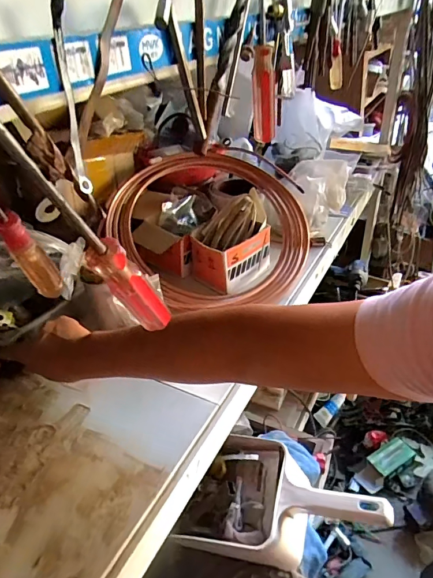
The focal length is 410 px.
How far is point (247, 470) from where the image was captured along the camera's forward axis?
597 millimetres

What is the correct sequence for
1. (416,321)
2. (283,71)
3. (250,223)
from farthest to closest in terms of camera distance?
(250,223) > (283,71) > (416,321)

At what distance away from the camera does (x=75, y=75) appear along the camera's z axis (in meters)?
0.19

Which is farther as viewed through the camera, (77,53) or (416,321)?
(416,321)

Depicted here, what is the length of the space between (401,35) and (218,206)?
731mm

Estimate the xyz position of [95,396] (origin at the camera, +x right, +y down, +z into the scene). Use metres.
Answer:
(-0.150, 0.136, 0.527)

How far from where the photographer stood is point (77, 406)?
1.718 feet

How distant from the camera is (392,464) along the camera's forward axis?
4.526 ft

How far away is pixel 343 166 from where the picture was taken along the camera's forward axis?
2.594ft

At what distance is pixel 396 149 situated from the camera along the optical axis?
1.11 metres

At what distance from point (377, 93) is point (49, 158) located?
1587mm

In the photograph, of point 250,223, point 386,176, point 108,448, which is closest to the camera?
point 108,448

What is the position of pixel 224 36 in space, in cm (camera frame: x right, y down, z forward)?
(0.6, -17.8, 28.8)

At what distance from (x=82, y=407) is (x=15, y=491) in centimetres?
11.1

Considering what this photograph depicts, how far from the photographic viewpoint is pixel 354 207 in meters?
0.93

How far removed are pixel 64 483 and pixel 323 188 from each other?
65.1 cm

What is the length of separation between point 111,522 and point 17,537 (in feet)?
0.28

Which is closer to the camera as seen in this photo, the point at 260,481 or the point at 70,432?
the point at 70,432

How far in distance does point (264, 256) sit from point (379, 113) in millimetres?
1250

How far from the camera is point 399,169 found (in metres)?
1.19

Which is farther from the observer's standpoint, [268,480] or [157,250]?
[157,250]

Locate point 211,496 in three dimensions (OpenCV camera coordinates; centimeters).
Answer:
(-0.7, 30.7, 60.2)

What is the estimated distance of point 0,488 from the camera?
0.45 meters
